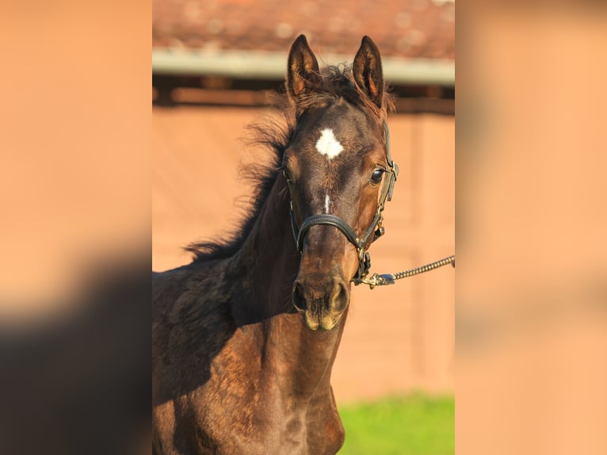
### Depth of the lead rope at pixel column 406, row 273 from the viewer?
1. 26.3 feet 2. 14.1 feet 3. 7.6 feet
3

